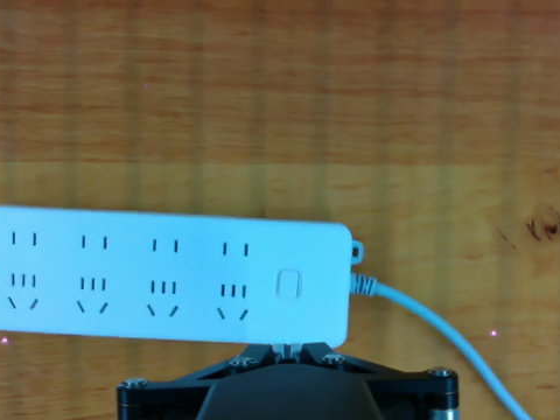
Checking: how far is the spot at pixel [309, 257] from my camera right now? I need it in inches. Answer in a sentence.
The estimated depth of the spot at pixel [309, 257] from the camera is 12.2 inches.

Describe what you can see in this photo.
A white power strip with rows of sockets lies on a wood-grain surface, with its cable curving away to the lower right. The strip runs off the left edge of the view. Part of a black gripper is visible at the bottom.

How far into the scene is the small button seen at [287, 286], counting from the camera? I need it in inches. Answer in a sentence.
Looking through the camera, the small button seen at [287, 286] is about 12.2 inches away.

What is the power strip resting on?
The power strip is resting on a wood-grain surface.

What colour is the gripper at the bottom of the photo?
The gripper is mostly black.

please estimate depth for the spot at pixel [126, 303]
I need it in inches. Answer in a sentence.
The spot at pixel [126, 303] is at a depth of 12.3 inches.

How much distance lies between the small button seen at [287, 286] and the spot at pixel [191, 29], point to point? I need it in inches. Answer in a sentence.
The real-world distance between the small button seen at [287, 286] and the spot at pixel [191, 29] is approximately 6.7 inches.

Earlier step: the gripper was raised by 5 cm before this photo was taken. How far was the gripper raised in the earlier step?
5 cm

